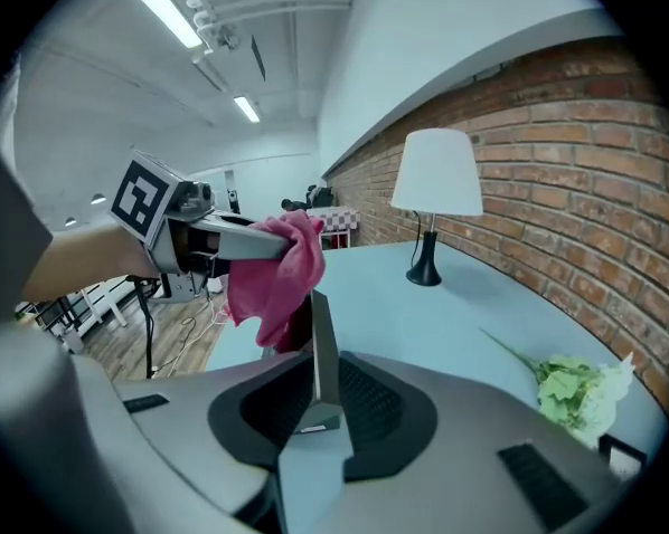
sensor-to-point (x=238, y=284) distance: 17.2 cm
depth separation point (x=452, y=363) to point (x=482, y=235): 27.6 cm
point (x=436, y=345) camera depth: 24.5 cm
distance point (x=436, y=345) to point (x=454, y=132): 39.7 cm
